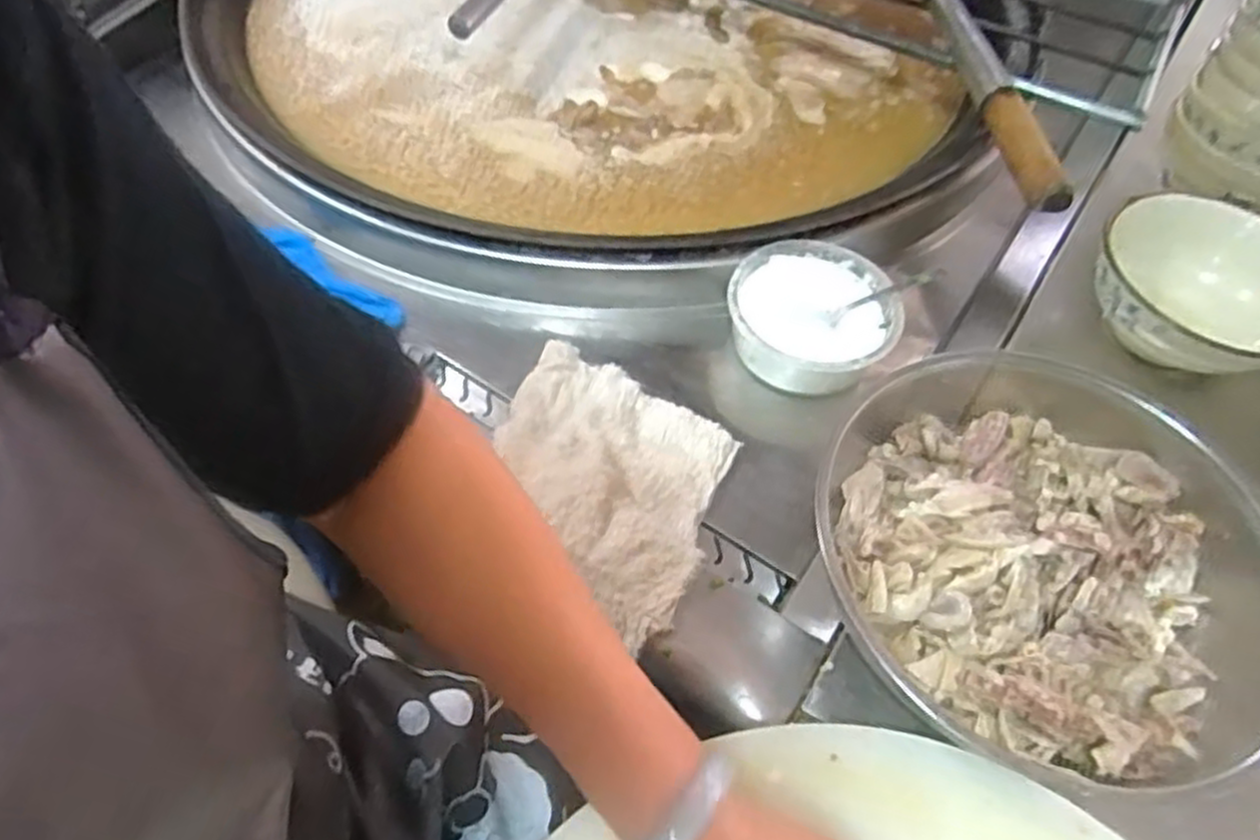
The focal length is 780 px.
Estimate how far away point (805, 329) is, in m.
0.61
